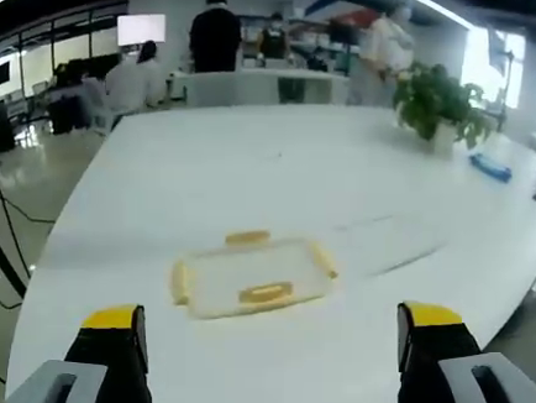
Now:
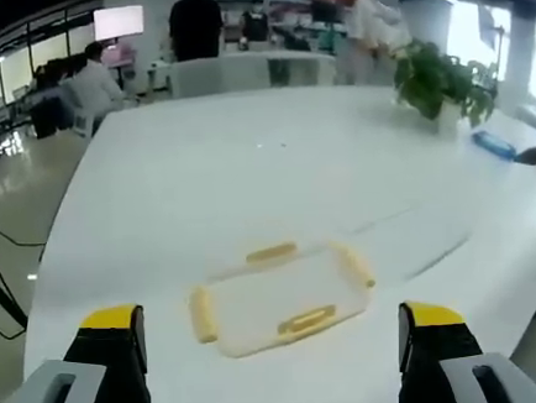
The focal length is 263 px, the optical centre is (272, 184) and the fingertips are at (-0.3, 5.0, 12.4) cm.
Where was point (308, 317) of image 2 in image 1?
[265, 289]
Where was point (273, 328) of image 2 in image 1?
[236, 297]
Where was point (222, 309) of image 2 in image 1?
[198, 280]
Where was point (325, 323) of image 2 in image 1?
[285, 300]
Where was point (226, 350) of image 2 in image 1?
[195, 313]
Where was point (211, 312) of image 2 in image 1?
[187, 279]
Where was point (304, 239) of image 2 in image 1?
[280, 230]
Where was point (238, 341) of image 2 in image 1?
[207, 308]
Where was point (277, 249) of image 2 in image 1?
[252, 234]
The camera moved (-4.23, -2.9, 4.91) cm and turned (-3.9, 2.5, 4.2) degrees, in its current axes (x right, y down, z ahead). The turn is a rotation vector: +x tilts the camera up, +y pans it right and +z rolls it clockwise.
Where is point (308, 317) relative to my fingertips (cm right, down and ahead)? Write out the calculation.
Same point in image 1: (265, 289)
Lens distortion: too large to triangulate
Estimated depth ~ 21.8 cm
Right of the camera ~ 3.3 cm
Down from the camera ~ 12.2 cm
From the fingertips = (right, down, depth) - fingertips = (3.3, 12.2, 21.8) - (-0.3, 5.0, 12.4) = (3.6, 7.2, 9.4) cm
Would the fingertips close on that exact spot? no
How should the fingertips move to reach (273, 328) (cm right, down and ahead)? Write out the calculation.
Same point in image 1: (236, 297)
Lens distortion: too large to triangulate
Estimated depth ~ 23.8 cm
Right of the camera ~ 0.2 cm
Down from the camera ~ 14.5 cm
From the fingertips = (right, down, depth) - fingertips = (0.2, 14.5, 23.8) - (-0.3, 5.0, 12.4) = (0.5, 9.5, 11.4) cm
Would the fingertips close on that exact spot? no
